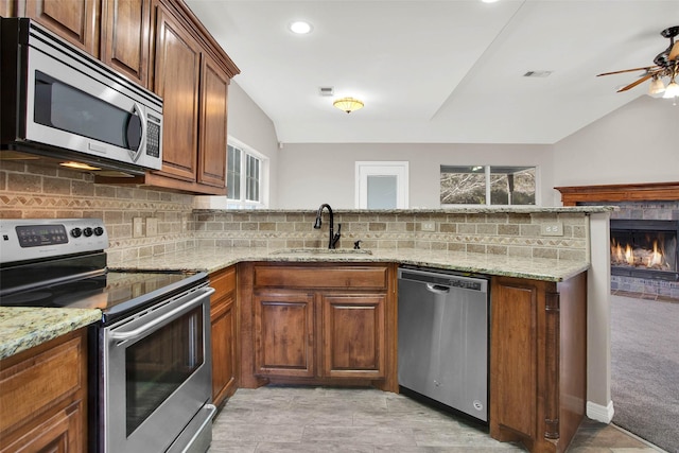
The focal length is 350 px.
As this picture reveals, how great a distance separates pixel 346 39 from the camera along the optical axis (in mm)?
2982

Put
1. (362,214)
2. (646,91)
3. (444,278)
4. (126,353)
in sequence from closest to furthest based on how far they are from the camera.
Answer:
(126,353)
(444,278)
(362,214)
(646,91)

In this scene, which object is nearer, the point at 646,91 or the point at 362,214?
the point at 362,214

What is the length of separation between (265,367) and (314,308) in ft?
1.62

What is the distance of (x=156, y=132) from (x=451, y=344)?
1.80 meters

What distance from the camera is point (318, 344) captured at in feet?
7.06

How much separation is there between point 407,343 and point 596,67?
430cm

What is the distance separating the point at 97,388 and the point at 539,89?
5.60 m

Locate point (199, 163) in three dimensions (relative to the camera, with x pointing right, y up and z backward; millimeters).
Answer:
(-842, 378, -2084)

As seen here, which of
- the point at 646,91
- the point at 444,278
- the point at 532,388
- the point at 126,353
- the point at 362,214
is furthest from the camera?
the point at 646,91

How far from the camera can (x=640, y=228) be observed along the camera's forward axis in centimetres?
521

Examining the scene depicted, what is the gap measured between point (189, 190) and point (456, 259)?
1645 millimetres

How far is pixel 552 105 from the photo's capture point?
206 inches

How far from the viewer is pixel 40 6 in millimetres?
1042

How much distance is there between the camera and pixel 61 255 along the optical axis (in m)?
1.37

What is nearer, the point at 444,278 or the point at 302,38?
the point at 444,278

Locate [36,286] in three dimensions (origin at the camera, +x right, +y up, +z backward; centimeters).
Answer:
(-109, -22, -124)

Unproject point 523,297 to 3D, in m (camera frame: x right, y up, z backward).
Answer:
(0.86, -0.33, -1.61)

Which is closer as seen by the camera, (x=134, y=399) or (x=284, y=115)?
(x=134, y=399)

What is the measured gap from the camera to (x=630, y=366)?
2.59m

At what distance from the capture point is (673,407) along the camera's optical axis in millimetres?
2027

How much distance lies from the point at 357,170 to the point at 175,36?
4.40m

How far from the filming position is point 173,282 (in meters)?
1.37
